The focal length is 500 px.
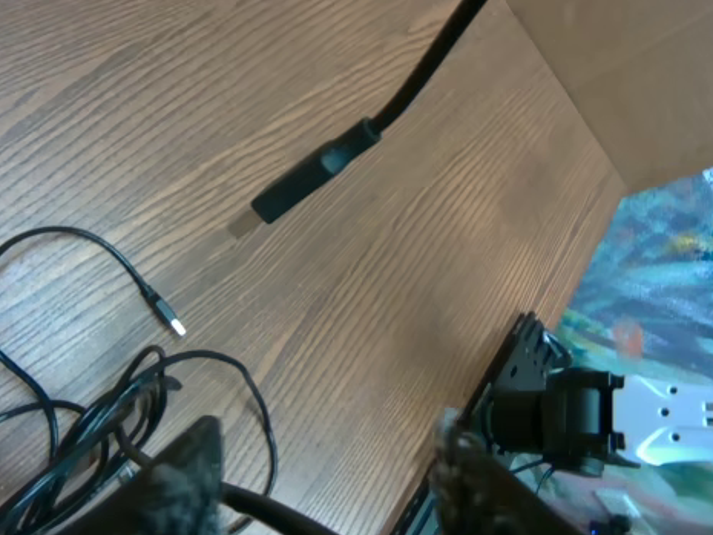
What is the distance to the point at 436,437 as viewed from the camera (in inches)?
20.42

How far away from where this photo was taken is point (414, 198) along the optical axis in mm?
583

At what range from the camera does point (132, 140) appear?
0.412 metres

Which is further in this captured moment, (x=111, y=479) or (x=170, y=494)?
(x=111, y=479)

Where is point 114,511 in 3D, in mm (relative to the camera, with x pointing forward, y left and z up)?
(59, 30, -30)

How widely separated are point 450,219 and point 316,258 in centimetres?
19.9

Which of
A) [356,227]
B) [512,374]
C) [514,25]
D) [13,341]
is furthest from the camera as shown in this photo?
[514,25]

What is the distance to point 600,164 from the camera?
0.844m

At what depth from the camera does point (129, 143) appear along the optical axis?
410 mm

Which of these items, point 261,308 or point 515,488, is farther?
point 261,308

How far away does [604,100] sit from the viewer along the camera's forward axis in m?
0.814

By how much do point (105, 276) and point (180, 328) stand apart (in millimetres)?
70

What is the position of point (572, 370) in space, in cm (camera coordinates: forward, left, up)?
(44.4, -18.9, -9.0)

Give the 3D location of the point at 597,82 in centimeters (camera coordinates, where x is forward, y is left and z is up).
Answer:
(80.2, -38.1, 29.4)

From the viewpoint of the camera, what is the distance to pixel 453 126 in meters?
0.652

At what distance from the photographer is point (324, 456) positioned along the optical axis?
444 millimetres

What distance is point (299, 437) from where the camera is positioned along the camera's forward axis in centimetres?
43.5

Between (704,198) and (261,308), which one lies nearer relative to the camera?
(261,308)

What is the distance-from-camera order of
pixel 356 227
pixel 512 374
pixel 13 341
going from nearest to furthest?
pixel 13 341 → pixel 356 227 → pixel 512 374

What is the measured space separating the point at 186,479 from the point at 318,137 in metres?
0.483

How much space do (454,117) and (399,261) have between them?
0.771ft

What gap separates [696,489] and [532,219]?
3.537ft

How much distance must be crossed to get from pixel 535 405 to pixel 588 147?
1.779 ft
